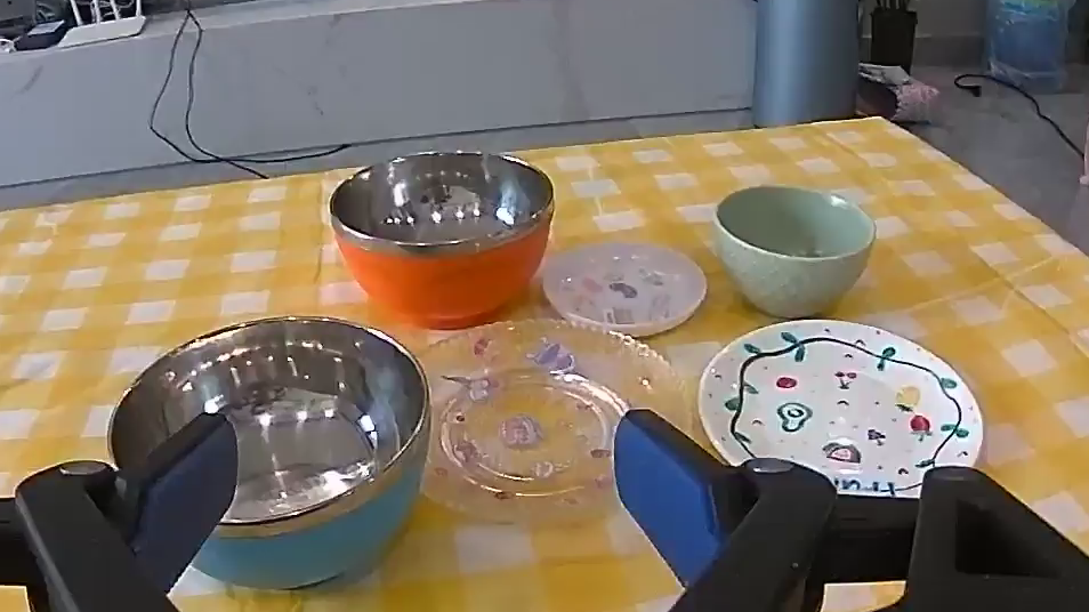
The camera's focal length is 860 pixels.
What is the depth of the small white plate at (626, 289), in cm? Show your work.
True size ≈ 9.4 cm
Opposite edges: (543, 290), (706, 290)
Size in pixels = 706 - 543 = 163 px
Distance from the camera = focal length * true size / size in pixels = 860 * 9.4 / 163 = 49.6 cm
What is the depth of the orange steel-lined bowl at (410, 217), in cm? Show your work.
True size ≈ 11.0 cm
Opposite edges: (338, 240), (548, 240)
Size in pixels = 548 - 338 = 210 px
Distance from the camera = focal length * true size / size in pixels = 860 * 11.0 / 210 = 45.0 cm
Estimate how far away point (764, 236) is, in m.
0.482
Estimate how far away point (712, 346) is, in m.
0.436
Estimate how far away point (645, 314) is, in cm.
46.2
